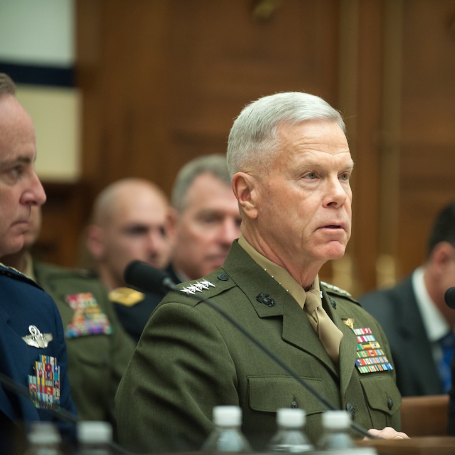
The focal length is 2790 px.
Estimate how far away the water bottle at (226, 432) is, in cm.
363.9
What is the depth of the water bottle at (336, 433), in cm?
364.6
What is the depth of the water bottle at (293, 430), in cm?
364.7
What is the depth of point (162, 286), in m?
3.955
